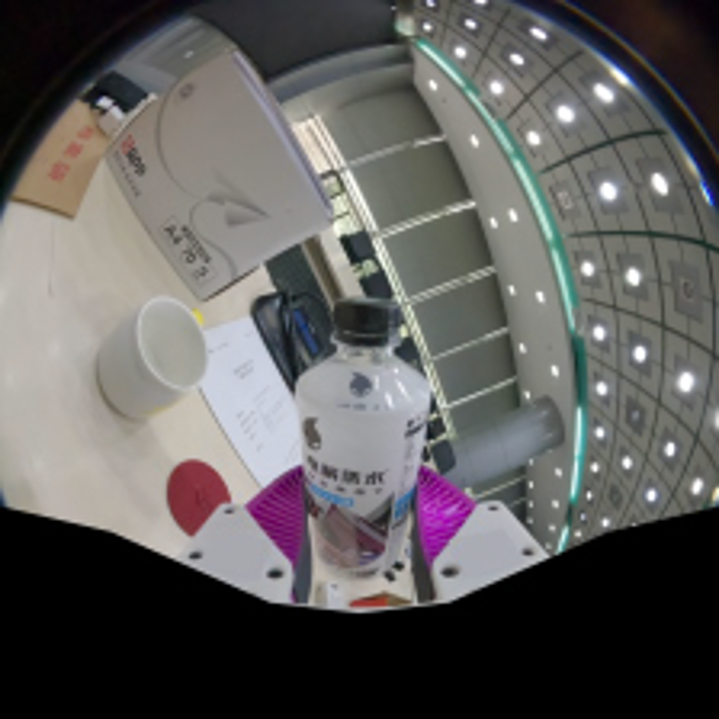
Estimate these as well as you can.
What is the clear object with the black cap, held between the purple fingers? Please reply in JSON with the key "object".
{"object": "bottle"}
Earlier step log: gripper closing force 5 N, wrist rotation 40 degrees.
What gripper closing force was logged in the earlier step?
5 N
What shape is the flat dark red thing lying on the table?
Round, like a disc
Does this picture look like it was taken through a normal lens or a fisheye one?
A fisheye lens
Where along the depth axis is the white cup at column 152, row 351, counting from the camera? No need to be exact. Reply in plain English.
Somewhere near 0.2 meters.
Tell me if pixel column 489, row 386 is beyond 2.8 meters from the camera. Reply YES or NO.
YES
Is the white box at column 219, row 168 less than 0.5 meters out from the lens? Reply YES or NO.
YES
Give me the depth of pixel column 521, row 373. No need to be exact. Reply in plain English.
I'd say 5.5 meters.
